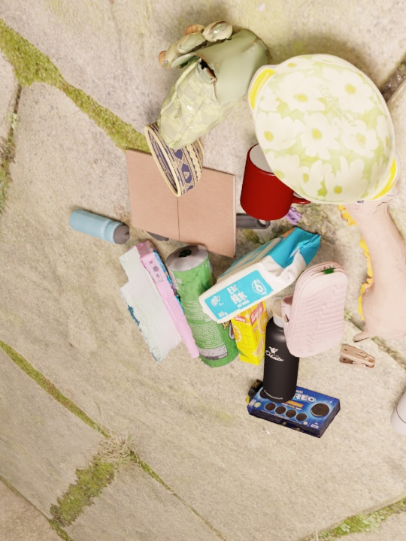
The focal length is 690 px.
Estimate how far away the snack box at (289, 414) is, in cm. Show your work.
Edge pixels: (254, 393), (333, 419)
Actual size parallel to the image plane ≈ 14.9 cm
Size in the image = √((333 − 254)² + (419 − 393)²) = 83 px
Depth = focal length × actual size ÷ size in the image = 690 × 14.9 ÷ 83 = 123.9 cm
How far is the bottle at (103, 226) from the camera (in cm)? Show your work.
Edge pixels: (69, 217), (129, 236)
Actual size parallel to the image plane ≈ 11.7 cm
Size in the image = √((129 − 69)² + (236 − 217)²) = 63 px
Depth = focal length × actual size ÷ size in the image = 690 × 11.7 ÷ 63 = 128.1 cm
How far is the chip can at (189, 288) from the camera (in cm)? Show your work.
Edge pixels: (182, 246), (226, 364)
Actual size parallel to the image plane ≈ 21.3 cm
Size in the image = √((226 − 182)² + (364 − 246)²) = 126 px
Depth = focal length × actual size ÷ size in the image = 690 × 21.3 ÷ 126 = 116.6 cm
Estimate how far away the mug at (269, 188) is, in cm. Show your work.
Edge pixels: (253, 145), (306, 204)
Actual size parallel to the image plane ≈ 11.0 cm
Size in the image = √((306 − 253)² + (204 − 145)²) = 79 px
Depth = focal length × actual size ÷ size in the image = 690 × 11.0 ÷ 79 = 96.1 cm
